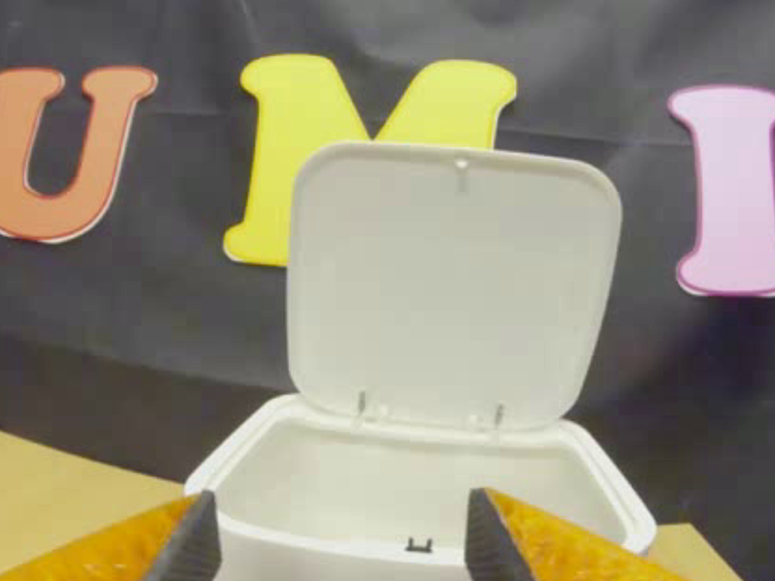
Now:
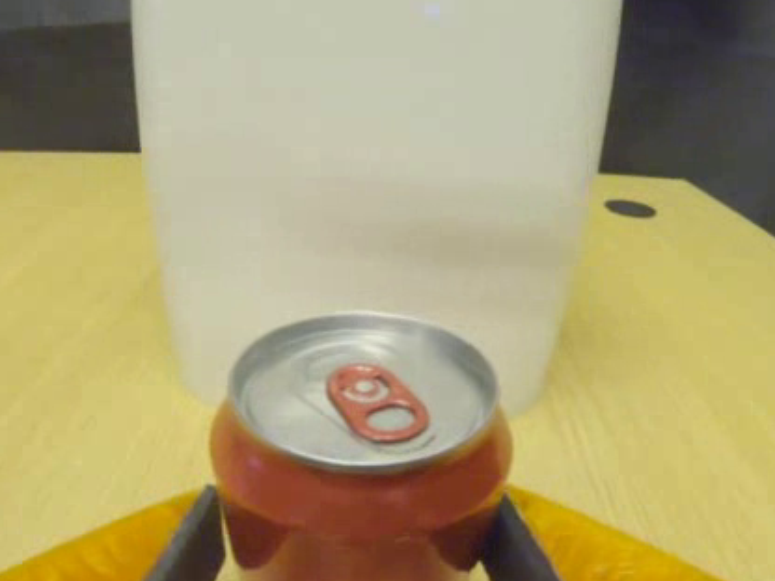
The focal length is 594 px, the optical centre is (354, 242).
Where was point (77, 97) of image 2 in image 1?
[123, 420]
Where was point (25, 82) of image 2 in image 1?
[71, 393]
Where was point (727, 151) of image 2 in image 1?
[734, 498]
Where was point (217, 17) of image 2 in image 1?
out of view
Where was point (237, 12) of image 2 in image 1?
out of view
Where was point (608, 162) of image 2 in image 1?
hidden
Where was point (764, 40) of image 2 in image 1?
out of view
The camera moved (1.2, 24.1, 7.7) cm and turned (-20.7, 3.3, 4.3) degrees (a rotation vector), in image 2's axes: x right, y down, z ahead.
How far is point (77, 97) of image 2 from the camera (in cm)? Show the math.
Same point in image 1: (123, 420)
Lens distortion: too large to triangulate
Depth by eye ≈ 69.1 cm
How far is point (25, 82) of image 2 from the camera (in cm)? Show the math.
Same point in image 1: (71, 393)
Lens distortion: too large to triangulate
Depth by eye ≈ 68.4 cm
